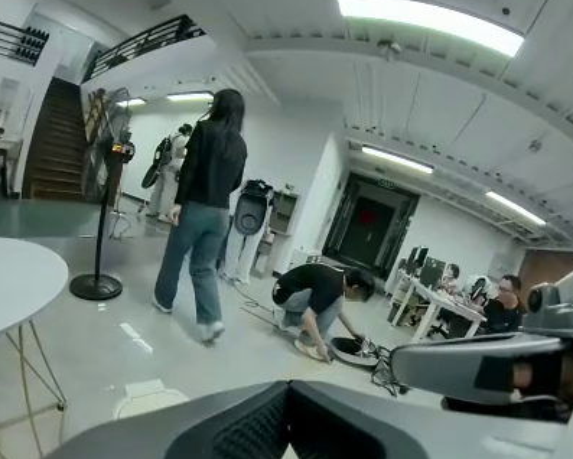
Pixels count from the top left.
**Question:** Let me know the depth of point (173, 179). Use a full sentence.
**Answer:** Looking through the camera, point (173, 179) is about 10.9 ft away.

**Question:** depth of point (316, 181)
Use a full sentence.
**Answer:** The camera sees point (316, 181) at a depth of 11.2 ft.

**Question:** Depth-wise, which is further back, point (371, 208) or point (110, 225)? Use a full sentence.
**Answer:** Between point (371, 208) and point (110, 225), the object deeper in the scene is point (371, 208).

